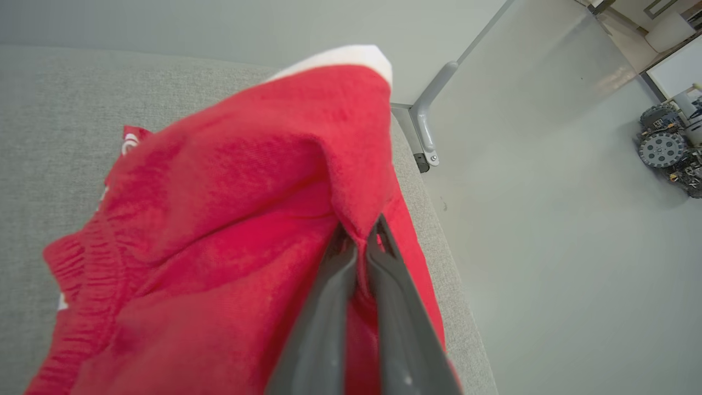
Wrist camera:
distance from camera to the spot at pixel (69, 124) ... 16.4 cm
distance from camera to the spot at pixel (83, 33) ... 42.4 cm
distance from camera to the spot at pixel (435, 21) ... 55.3 cm
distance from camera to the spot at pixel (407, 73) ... 67.2 cm
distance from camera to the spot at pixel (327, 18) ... 50.2 cm
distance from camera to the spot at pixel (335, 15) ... 50.0 cm
